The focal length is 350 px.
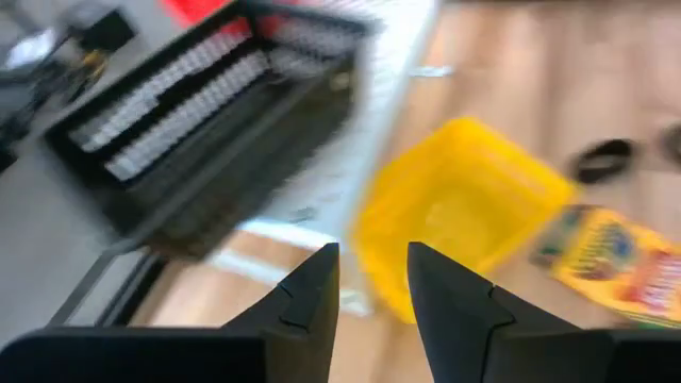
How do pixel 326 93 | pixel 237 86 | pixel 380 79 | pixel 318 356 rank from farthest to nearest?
pixel 237 86 > pixel 380 79 > pixel 326 93 > pixel 318 356

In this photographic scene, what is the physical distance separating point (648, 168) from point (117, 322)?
0.486 metres

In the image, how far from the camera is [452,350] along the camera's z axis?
2.93 inches

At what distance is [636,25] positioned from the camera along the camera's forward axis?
0.391 meters

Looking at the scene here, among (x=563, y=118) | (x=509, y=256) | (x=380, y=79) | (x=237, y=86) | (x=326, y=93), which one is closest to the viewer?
(x=326, y=93)

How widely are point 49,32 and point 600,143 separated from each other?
351.2 centimetres

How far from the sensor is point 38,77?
238.1 cm

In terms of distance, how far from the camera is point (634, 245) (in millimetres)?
251

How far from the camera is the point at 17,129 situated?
7.073ft

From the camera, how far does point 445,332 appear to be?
7.8cm

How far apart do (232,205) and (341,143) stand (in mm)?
70

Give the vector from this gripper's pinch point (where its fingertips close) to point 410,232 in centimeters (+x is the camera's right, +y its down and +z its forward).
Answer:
(4.9, 1.4, 19.7)

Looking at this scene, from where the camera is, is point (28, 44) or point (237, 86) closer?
point (237, 86)

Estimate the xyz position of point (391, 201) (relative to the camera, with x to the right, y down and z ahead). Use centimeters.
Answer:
(4.3, 0.6, 31.0)

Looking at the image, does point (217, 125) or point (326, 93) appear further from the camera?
point (217, 125)

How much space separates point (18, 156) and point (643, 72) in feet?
9.146

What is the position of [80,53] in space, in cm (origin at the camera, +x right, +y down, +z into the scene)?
(-194.0, -104.0, 251.3)

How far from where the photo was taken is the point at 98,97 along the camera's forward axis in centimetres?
18.7

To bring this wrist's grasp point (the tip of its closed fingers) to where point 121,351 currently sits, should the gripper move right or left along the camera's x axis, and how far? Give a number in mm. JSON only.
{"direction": "left", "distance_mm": 33}

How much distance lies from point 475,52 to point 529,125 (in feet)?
0.438

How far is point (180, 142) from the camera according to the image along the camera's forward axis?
0.226 metres

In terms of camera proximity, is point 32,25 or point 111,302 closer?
point 111,302

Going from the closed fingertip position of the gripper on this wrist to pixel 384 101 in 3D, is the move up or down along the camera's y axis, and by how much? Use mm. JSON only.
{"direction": "up", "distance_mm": 76}

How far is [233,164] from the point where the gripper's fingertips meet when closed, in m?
0.081

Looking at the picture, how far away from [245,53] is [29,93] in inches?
116.99

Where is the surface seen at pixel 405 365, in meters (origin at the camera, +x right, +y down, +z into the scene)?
(0.045, 0.123, 0.248)

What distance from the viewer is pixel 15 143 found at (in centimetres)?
211.4
